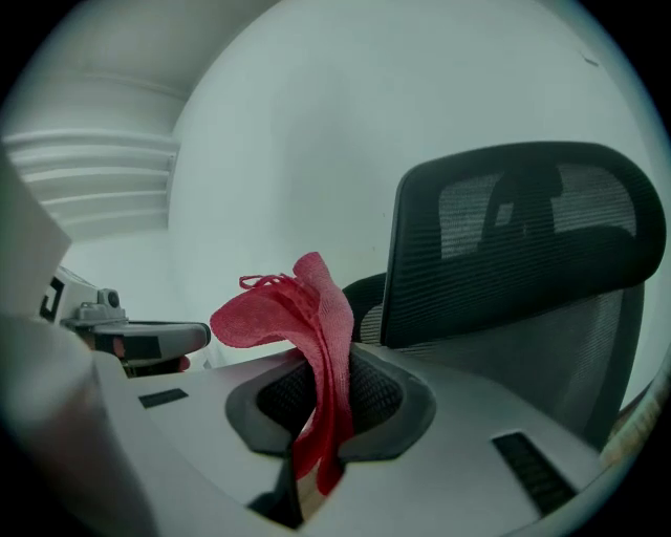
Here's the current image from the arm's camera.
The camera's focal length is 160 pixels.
The camera's distance to point [267, 248] is greater than its distance to point [449, 301] by 275 millimetres.
Measured in 3D, the distance from point [267, 248] to point [278, 249] is 38 millimetres.
Depth comparison of point [409, 259] and point [410, 158]: the farther is point [410, 158].
